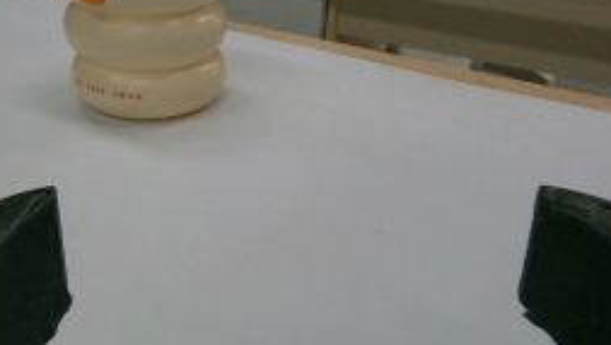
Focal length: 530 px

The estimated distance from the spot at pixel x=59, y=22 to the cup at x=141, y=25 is 0.26 m.
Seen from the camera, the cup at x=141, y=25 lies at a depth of 0.29 m.
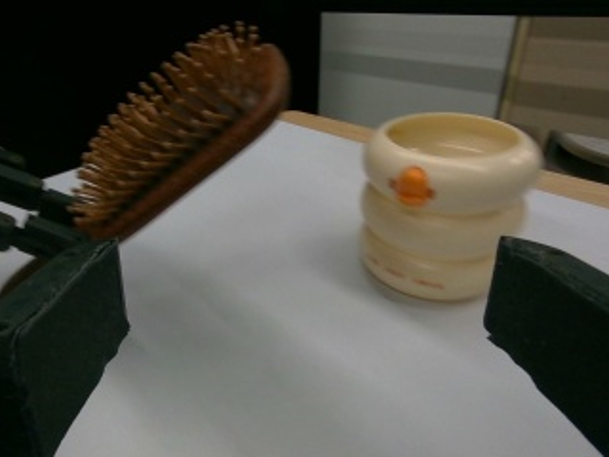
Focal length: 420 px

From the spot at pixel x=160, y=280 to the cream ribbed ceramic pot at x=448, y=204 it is 0.21 m.
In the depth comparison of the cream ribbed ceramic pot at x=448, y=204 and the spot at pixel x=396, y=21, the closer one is the cream ribbed ceramic pot at x=448, y=204.
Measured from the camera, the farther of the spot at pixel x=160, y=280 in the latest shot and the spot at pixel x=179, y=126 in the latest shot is the spot at pixel x=160, y=280 in the latest shot.
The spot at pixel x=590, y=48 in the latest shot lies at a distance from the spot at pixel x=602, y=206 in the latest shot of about 1.03 m.
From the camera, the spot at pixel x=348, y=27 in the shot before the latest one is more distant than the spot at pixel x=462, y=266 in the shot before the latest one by 1.32 m.
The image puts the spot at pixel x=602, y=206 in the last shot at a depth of 0.41 m.
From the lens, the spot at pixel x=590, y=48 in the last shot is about 1.18 m away.
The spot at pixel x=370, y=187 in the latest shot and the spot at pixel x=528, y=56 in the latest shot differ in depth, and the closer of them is the spot at pixel x=370, y=187 in the latest shot.
